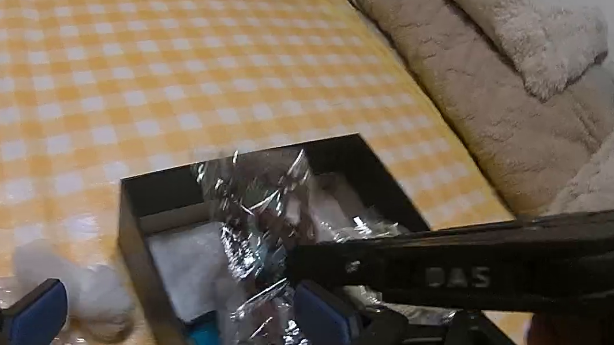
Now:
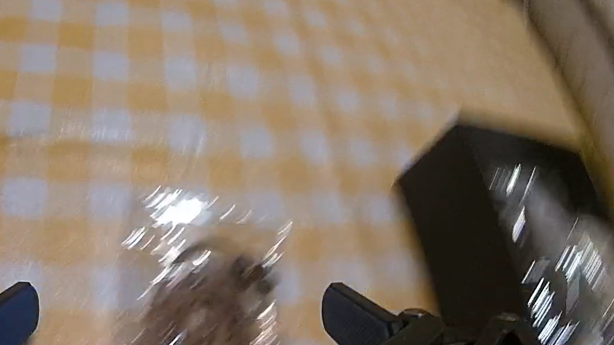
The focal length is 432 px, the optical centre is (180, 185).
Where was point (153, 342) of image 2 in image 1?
out of view
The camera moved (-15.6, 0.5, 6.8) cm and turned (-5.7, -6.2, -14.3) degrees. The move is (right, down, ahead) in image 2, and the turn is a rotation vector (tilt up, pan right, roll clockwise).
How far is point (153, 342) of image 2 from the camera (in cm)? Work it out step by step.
Same point in image 1: out of view, so can't triangulate
Depth by eye ≈ 15.4 cm
